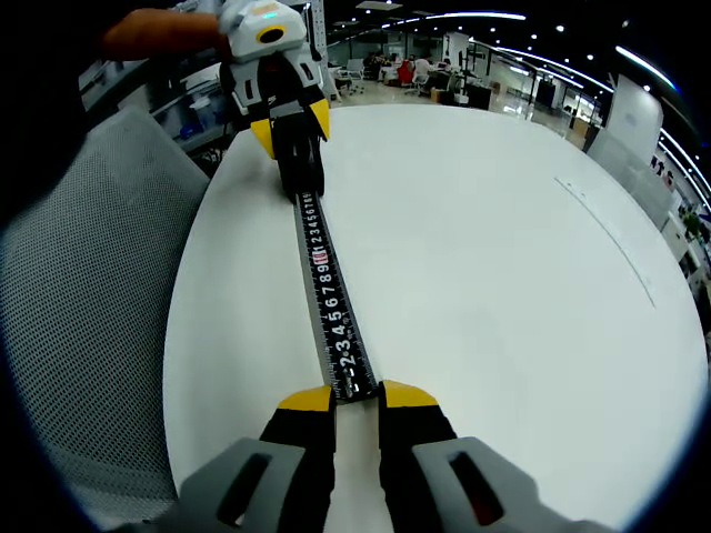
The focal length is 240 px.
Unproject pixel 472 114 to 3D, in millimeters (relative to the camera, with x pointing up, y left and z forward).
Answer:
(461, -328, 502)

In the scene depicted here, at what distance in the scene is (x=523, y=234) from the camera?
0.658 ft

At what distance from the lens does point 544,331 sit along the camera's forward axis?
0.138m

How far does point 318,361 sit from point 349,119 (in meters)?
0.486

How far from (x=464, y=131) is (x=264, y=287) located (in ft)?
1.575

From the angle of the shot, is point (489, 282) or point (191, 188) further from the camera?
point (191, 188)

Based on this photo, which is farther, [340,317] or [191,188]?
[191,188]

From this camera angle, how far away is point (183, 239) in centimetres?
24.5

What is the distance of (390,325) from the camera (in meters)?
0.151

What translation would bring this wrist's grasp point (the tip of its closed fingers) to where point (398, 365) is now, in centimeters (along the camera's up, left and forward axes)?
(0.6, -2.0, 0.9)

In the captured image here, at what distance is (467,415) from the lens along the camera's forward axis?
4.40 inches

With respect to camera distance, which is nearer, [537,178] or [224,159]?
[537,178]

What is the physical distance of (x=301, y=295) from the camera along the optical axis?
0.168 metres

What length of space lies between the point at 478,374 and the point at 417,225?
0.452 feet

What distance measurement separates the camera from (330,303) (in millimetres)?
147

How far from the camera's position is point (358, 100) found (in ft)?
10.266

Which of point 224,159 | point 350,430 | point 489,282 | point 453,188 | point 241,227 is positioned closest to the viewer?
point 350,430

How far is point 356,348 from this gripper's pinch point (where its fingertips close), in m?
0.022

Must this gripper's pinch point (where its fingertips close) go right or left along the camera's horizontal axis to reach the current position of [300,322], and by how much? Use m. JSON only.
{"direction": "left", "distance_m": 0.044}

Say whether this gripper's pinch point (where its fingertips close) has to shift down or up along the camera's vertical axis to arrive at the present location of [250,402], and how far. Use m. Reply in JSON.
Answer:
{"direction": "down", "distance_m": 0.019}

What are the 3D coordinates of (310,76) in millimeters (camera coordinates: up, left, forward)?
(214, 52, 181)

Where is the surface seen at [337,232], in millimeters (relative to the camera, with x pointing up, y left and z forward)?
(37, 19, 206)

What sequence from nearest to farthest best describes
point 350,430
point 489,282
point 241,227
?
point 350,430
point 489,282
point 241,227

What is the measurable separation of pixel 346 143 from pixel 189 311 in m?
0.322

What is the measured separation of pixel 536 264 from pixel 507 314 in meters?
0.074

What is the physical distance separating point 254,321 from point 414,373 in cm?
11.5

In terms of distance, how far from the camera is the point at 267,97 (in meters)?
0.188
